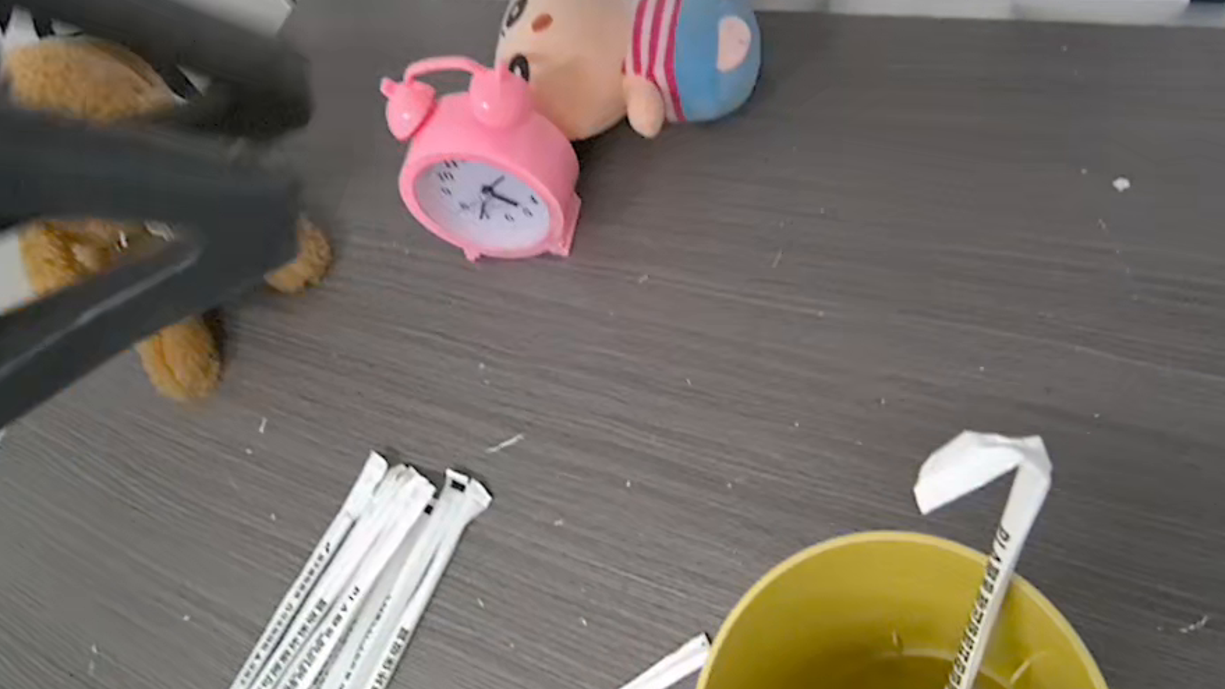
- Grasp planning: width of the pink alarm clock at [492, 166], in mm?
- ~98 millimetres.
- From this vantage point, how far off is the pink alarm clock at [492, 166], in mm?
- ~537 millimetres.
